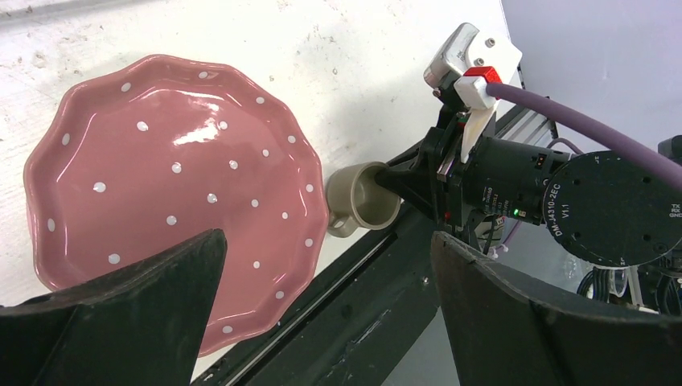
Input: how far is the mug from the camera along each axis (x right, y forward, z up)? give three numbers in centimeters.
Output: (1.0, 32.4, -0.3)
